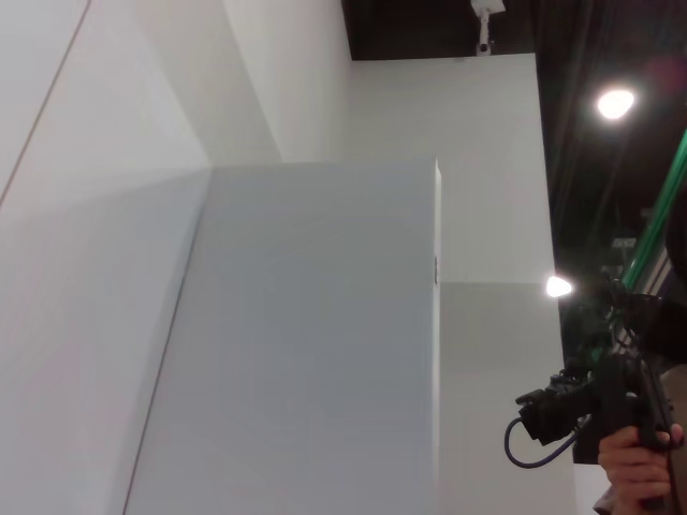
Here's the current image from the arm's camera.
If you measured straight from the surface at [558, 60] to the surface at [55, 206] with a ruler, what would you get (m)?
3.25 metres

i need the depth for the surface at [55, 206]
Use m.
0.70 metres

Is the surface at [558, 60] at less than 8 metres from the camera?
yes

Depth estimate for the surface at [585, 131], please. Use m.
3.74 metres

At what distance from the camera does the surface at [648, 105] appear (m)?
3.53 metres

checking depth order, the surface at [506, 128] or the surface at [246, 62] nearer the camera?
the surface at [246, 62]

